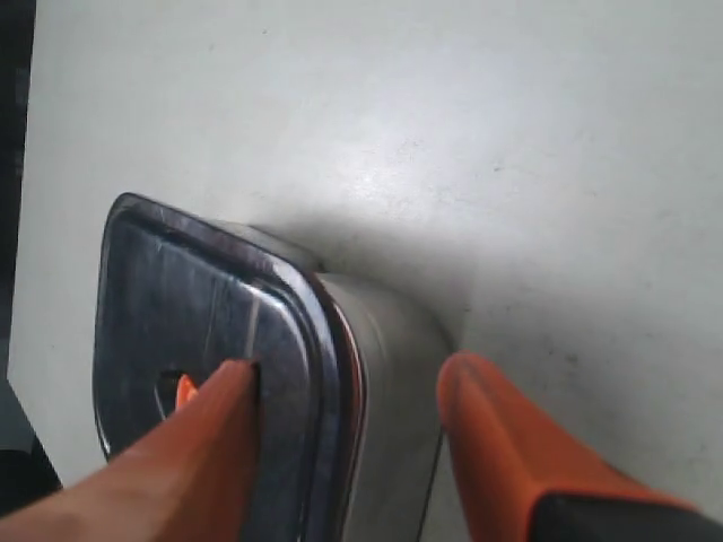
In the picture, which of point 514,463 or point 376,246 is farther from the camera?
point 376,246

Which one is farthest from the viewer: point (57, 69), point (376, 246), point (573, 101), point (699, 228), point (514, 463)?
point (57, 69)

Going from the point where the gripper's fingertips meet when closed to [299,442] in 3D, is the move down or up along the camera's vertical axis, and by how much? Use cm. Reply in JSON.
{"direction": "down", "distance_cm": 2.6}

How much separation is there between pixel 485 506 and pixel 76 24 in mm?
682

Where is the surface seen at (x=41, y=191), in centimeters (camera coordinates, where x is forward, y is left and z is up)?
(72.3, 41.0, 7.2)

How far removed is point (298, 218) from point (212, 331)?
11.1 centimetres

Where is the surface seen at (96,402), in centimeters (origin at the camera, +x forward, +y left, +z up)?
(30.2, 14.2, -8.3)

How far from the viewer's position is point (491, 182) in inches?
8.54

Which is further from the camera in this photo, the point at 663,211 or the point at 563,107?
the point at 563,107

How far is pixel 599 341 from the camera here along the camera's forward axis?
0.184 metres

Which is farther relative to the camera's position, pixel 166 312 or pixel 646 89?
pixel 166 312

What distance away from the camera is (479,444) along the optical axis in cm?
9.7

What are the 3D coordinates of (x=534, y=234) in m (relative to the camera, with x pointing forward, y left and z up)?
(0.203, -0.063, 0.005)

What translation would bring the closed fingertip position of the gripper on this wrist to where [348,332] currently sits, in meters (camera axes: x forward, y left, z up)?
(0.052, 0.003, 0.005)

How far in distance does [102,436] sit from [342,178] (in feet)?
0.603

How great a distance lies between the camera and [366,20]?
27.2 centimetres

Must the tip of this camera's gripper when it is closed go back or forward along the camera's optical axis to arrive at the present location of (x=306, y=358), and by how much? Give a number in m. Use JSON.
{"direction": "forward", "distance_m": 0.045}

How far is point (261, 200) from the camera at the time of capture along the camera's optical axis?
0.332 m

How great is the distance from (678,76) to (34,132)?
0.794m

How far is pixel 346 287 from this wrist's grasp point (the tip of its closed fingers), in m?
0.100

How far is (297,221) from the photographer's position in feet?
1.002

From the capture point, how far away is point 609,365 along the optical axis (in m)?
0.182

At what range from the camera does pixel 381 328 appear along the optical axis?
0.649 feet

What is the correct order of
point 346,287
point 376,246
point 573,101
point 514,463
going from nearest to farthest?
1. point 514,463
2. point 573,101
3. point 346,287
4. point 376,246

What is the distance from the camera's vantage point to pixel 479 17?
0.737ft

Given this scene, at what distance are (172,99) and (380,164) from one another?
238 mm

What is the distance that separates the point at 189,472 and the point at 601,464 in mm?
56
